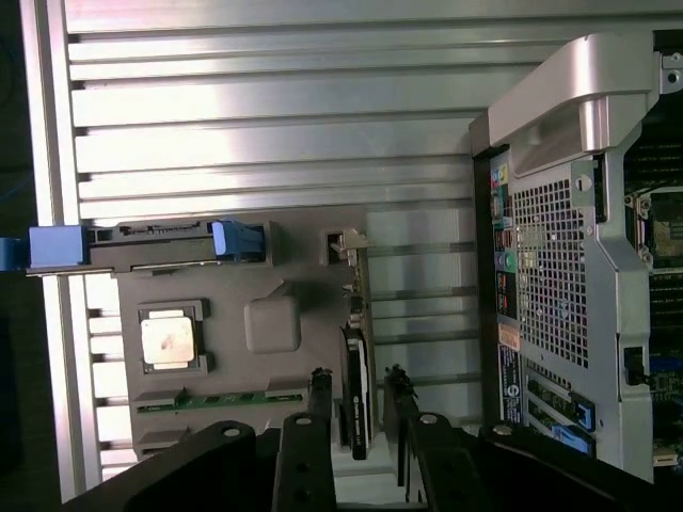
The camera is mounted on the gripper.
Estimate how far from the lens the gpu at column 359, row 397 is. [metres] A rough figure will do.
Depth: 0.30 metres.
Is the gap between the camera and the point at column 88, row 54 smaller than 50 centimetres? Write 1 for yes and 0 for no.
1
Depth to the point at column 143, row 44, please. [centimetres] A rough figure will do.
Its depth is about 36 centimetres.
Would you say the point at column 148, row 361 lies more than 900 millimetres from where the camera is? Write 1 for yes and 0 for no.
0
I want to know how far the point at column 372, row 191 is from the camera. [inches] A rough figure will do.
Roughly 15 inches.
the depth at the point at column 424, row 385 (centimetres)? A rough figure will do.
It's roughly 38 centimetres from the lens.
